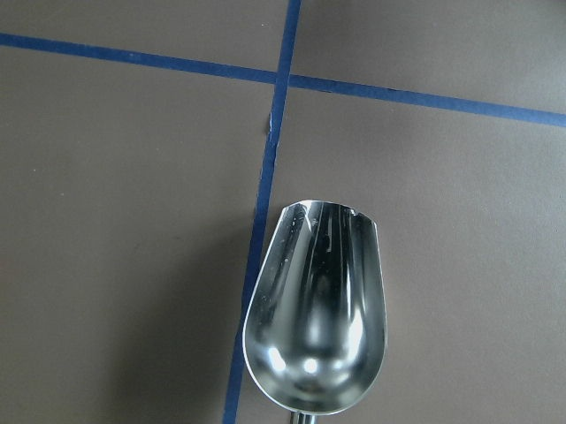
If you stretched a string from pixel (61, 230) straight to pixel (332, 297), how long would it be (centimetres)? It comes to 21.7 centimetres.
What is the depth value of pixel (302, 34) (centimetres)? 33.2 centimetres from the camera.
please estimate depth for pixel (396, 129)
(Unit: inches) About 12.9 inches from the camera.
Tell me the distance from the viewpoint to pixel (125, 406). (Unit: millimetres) Its depth is about 316 millimetres.
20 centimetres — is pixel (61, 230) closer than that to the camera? no
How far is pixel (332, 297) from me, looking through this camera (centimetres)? Roughly 29.5 centimetres from the viewpoint.
